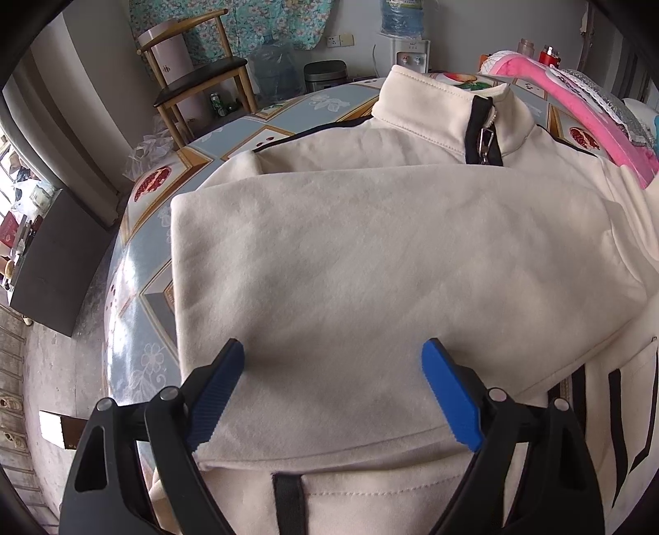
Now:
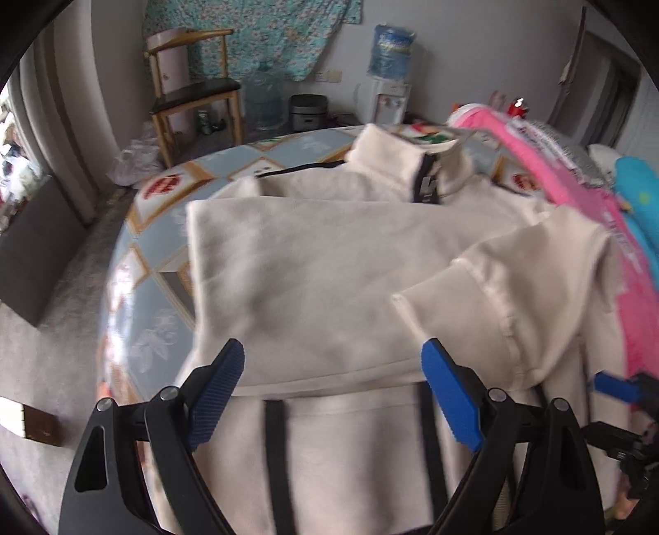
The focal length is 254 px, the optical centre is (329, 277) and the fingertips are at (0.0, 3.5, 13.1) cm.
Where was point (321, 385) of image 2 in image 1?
[349, 459]
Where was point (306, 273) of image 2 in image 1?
[326, 284]
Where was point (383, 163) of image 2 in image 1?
[421, 113]
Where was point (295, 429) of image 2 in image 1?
[318, 509]
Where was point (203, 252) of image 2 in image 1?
[184, 267]
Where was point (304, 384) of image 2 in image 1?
[325, 459]
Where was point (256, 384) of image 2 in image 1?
[257, 460]
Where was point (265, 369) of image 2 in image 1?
[268, 439]
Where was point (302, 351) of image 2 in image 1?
[320, 411]
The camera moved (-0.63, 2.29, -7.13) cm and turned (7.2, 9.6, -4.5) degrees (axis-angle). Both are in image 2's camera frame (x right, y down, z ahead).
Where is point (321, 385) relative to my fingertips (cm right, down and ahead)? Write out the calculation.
Match in image 1: (349, 459)
Lens distortion: too large to triangulate
Depth ≈ 14.0 cm
Right of the camera ≈ -0.5 cm
Down from the camera ≈ 6.4 cm
From the fingertips = (right, down, depth) - fingertips = (-0.5, 6.4, 14.0) - (0.0, 3.5, 13.1) = (-0.5, 2.9, 0.9) cm
Is that point where the fingertips would close? no
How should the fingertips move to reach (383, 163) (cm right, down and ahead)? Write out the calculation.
Match in image 1: (421, 113)
Lens distortion: too large to triangulate
Depth ≈ 26.9 cm
Right of the camera ≈ 6.2 cm
Down from the camera ≈ -13.2 cm
From the fingertips = (right, down, depth) - fingertips = (6.2, -13.2, 26.9) - (0.0, 3.5, 13.1) = (6.2, -16.7, 13.8) cm
Is that point where the fingertips would close? no
